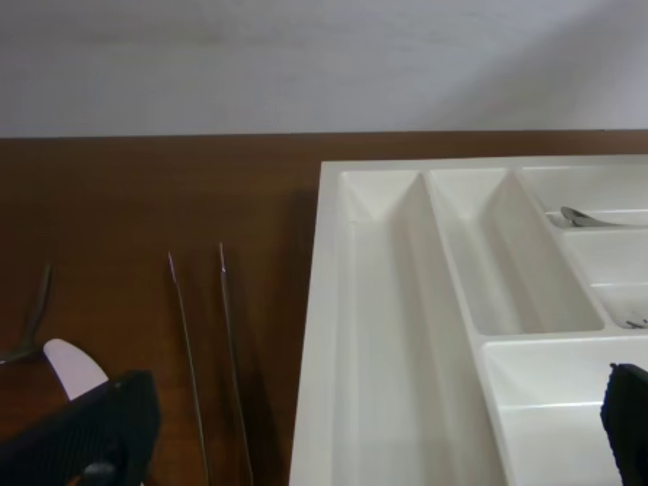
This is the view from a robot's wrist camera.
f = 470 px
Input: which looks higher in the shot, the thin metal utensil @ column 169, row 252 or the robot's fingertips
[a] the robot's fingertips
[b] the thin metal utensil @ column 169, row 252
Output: [b] the thin metal utensil @ column 169, row 252
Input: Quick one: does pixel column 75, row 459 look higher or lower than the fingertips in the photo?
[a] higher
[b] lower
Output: [b] lower
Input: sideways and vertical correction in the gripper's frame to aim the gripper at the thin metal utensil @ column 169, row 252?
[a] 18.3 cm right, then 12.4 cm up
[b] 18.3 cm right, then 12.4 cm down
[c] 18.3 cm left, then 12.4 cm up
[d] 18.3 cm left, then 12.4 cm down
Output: [d] 18.3 cm left, then 12.4 cm down
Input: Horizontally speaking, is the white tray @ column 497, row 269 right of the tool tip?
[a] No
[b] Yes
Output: [b] Yes
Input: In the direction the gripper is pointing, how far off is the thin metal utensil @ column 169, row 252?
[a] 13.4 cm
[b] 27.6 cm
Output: [b] 27.6 cm
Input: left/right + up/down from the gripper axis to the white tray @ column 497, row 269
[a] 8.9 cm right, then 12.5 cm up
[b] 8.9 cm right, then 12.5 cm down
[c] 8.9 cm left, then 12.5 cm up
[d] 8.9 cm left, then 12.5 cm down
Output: [b] 8.9 cm right, then 12.5 cm down
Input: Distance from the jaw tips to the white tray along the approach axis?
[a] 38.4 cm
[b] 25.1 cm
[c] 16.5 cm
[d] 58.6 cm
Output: [b] 25.1 cm
